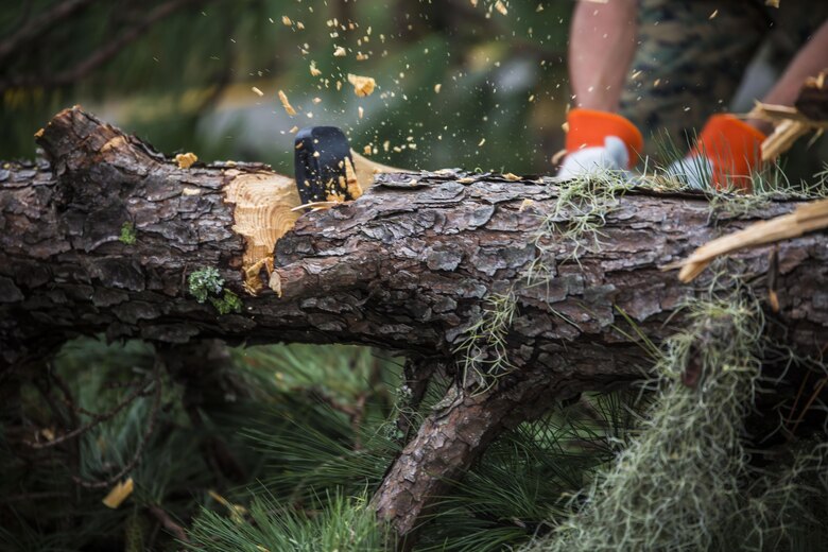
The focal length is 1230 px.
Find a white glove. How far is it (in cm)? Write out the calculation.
Pixel: (596, 159)
Opposite edges: (557, 171), (626, 150)
Size in the image = √((626 − 557)² + (171 − 150)²) = 72 px
Actual size ≈ 10.8 cm
Distance from the camera = focal length × actual size / size in the image = 1230 × 10.8 / 72 = 184.5 cm
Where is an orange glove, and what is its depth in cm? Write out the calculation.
Pixel: (722, 155)
Opposite edges: (680, 177), (761, 132)
Size in the image = √((761 − 680)² + (177 − 132)²) = 93 px
Actual size ≈ 13.7 cm
Distance from the camera = focal length × actual size / size in the image = 1230 × 13.7 / 93 = 181.2 cm
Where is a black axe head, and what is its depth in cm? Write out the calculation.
Pixel: (322, 164)
Opposite edges: (321, 126), (323, 201)
Size in the image = √((323 − 321)² + (201 − 126)²) = 75 px
Actual size ≈ 9.3 cm
Distance from the camera = focal length × actual size / size in the image = 1230 × 9.3 / 75 = 152.5 cm
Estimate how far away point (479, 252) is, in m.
1.410
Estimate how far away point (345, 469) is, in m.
1.583
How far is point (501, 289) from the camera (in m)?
1.396
